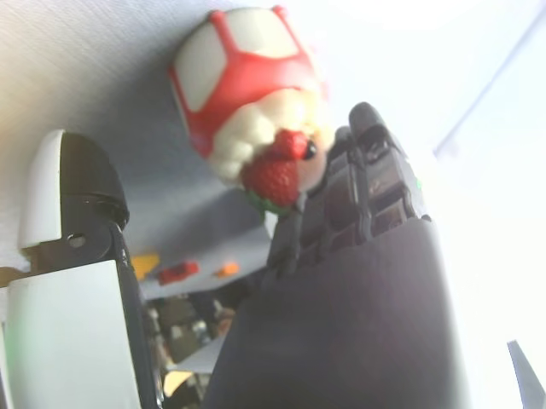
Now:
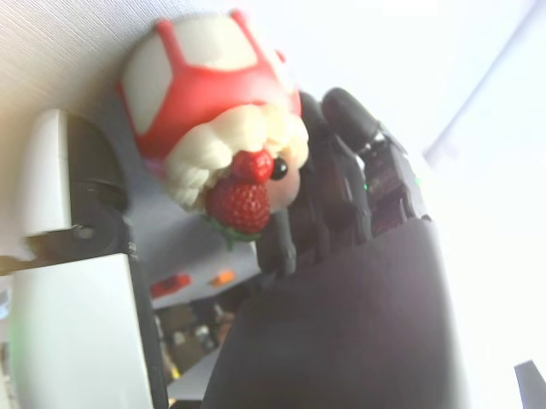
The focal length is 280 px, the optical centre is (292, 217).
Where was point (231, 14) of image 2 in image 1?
[274, 10]
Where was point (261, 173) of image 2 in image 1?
[296, 150]
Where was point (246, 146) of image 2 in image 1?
[286, 125]
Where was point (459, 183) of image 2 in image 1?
[464, 182]
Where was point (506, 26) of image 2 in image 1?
[515, 30]
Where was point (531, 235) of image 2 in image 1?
[532, 233]
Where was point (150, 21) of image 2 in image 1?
[205, 11]
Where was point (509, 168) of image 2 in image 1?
[513, 167]
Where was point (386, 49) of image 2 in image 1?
[403, 47]
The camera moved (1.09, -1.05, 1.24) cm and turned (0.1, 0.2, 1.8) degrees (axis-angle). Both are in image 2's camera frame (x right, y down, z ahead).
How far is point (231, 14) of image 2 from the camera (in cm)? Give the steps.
Match in image 1: (274, 10)
Lens distortion: small
Corrected for the turn = (274, 10) rotated by (-0.1, -0.2, -1.8) degrees = (267, 11)
Shift in x = 267 - 231 = 36 px
Pixels from centre = 267 - 292 = -25 px
Depth = (focal length · move right - pixels from centre · move ahead) / shift = (280 · 1.09 - (-25) · 1.24) / 36 = (305.2 - (-31)) / 36 = 336.2 / 36 = 9.3 cm
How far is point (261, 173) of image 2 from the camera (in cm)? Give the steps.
Match in image 1: (296, 150)
Lens distortion: small
Corrected for the turn = (296, 150) rotated by (-0.1, -0.2, -1.8) degrees = (293, 150)
Shift in x = 293 - 261 = 32 px
Pixels from centre = 293 - 292 = 1 px
Depth = (focal length · move right - pixels from centre · move ahead) / shift = (280 · 1.09 - 1 · 1.24) / 32 = (305.2 - 1.24) / 32 = 303.96 / 32 = 9.5 cm
